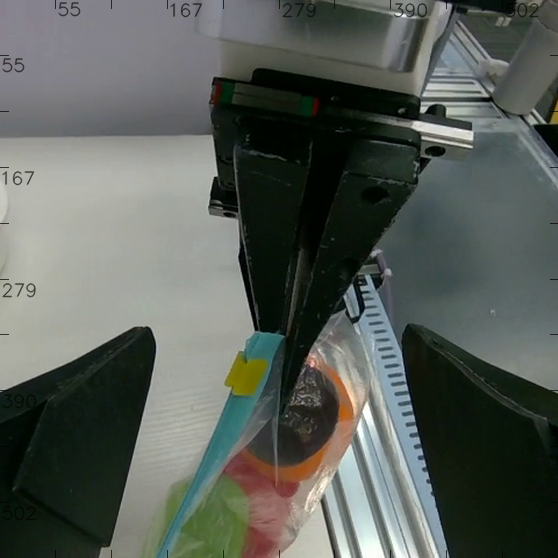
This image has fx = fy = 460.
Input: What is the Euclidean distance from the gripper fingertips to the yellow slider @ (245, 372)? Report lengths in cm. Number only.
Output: 2.6
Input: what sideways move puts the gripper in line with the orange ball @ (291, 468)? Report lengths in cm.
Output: right by 0.7
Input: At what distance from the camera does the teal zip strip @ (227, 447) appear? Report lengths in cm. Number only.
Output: 16.7
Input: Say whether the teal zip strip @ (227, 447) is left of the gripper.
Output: yes
